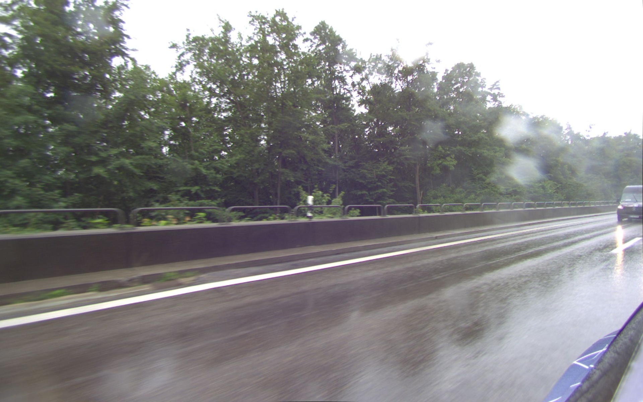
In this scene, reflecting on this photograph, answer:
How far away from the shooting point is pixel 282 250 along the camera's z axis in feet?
27.7

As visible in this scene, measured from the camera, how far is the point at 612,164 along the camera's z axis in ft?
213

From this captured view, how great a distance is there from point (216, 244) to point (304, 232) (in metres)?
2.56

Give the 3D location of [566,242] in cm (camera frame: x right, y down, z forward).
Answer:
(852, 147, 1136)

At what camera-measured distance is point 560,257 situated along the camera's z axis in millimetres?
8412

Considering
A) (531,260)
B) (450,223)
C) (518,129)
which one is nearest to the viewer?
(531,260)

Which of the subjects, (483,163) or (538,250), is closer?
(538,250)

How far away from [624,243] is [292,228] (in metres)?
11.1

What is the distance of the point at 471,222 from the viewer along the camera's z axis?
15.7m

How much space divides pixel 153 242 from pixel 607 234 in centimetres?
1708

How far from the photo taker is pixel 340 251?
9026 millimetres

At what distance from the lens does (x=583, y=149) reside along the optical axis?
6453cm

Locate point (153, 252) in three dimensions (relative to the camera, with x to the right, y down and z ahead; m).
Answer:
(-3.26, 1.07, 6.64)

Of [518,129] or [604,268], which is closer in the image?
[604,268]

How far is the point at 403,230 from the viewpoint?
39.8ft

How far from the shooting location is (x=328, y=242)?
32.2 ft

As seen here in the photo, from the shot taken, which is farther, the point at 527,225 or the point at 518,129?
the point at 518,129

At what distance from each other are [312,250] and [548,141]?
63.4 metres

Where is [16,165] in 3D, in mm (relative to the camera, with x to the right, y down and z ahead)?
(-12619, -1266, 13954)

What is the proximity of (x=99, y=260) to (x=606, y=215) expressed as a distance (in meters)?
35.4

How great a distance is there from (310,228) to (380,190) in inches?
887

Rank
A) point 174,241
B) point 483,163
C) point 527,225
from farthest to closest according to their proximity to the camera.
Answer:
point 483,163
point 527,225
point 174,241

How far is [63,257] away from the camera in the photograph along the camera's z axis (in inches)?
225
